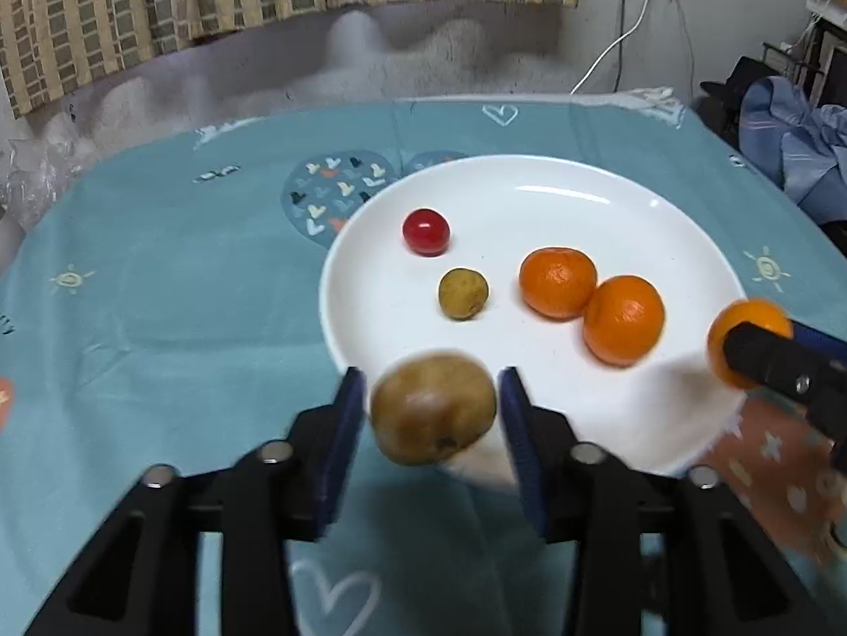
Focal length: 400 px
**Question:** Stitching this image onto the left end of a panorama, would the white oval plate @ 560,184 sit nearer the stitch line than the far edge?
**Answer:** Yes

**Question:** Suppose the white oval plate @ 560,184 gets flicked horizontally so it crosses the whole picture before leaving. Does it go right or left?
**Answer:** Left

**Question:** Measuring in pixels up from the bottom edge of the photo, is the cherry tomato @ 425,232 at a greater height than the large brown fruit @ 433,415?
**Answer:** Yes

